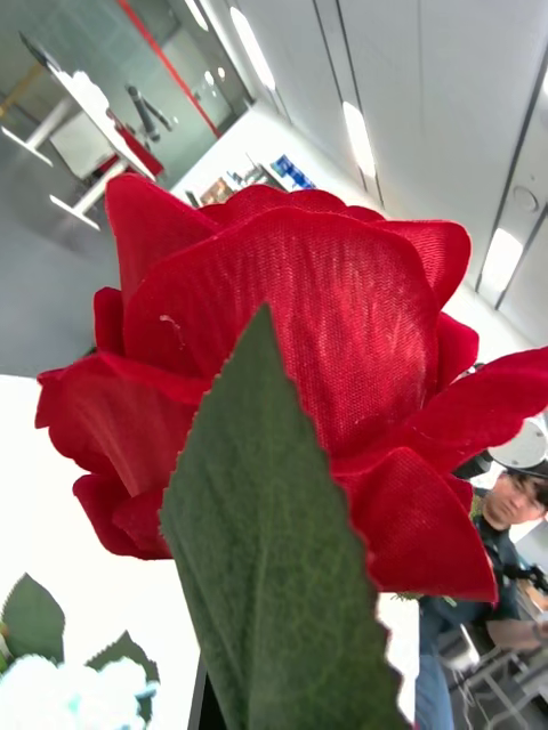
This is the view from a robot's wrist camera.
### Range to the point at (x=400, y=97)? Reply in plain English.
The camera is separated from the point at (x=400, y=97) by 3.73 m.

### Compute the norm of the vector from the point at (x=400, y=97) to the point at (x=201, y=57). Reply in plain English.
The distance separating the point at (x=400, y=97) and the point at (x=201, y=57) is roughly 3.60 m.

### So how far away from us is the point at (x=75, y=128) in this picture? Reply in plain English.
The range from the camera to the point at (x=75, y=128) is 5.03 m.

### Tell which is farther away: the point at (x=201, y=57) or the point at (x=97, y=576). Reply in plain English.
Measured from the camera, the farther of the point at (x=201, y=57) and the point at (x=97, y=576) is the point at (x=201, y=57).

